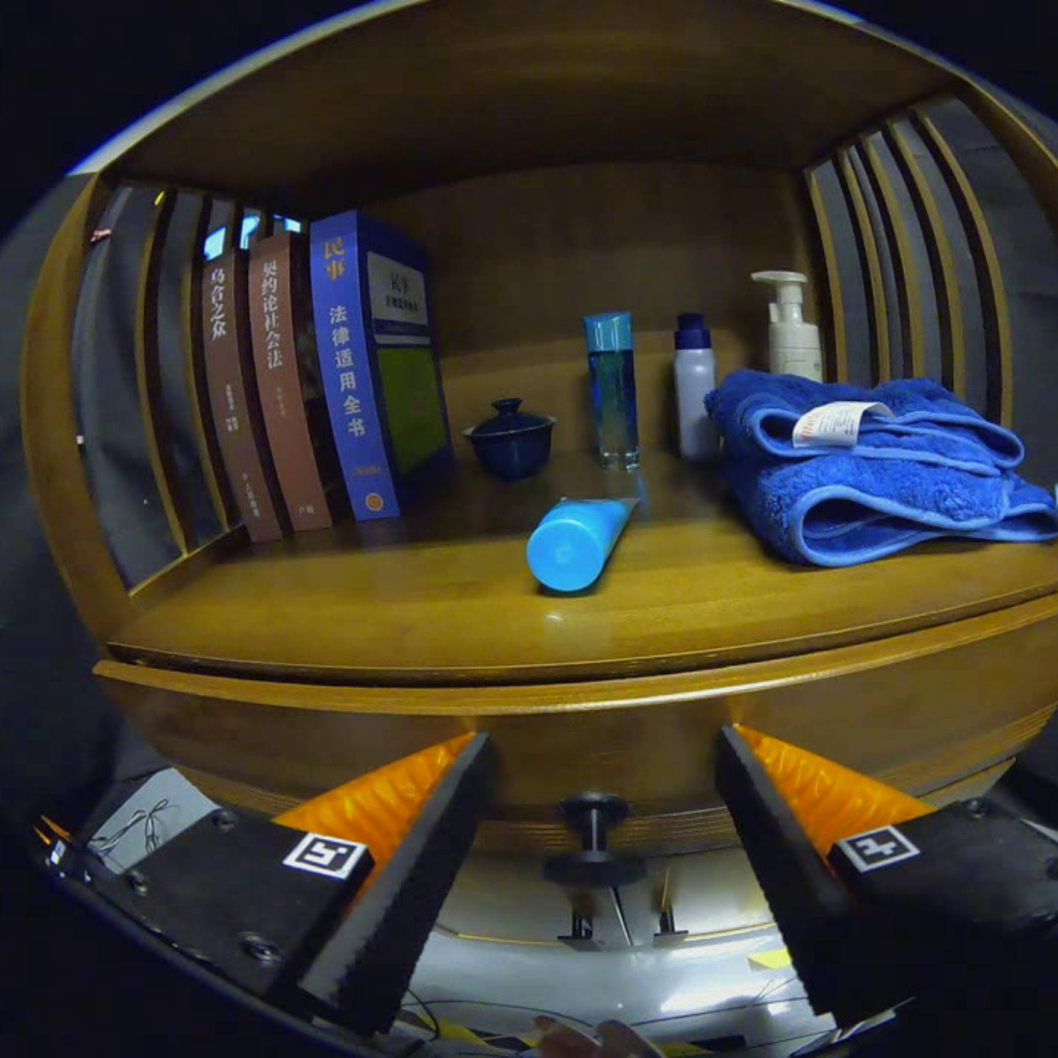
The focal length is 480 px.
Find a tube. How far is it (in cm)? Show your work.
Position in the image: (576, 541)
Opposite edges: (540, 519), (611, 555)
Apparent span = sqrt((611 - 540)^2 + (555 - 519)^2) = 80 px
Actual span ≈ 3.2 cm
Depth = focal length * actual span / apparent span = 480 * 3.2 / 80 = 19.2 cm
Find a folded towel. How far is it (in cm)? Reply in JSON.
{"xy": [870, 470], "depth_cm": 17.6}
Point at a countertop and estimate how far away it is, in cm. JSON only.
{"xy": [415, 603], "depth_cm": 19.2}
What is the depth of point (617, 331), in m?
0.33
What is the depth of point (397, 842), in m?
0.08
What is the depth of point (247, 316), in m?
0.23
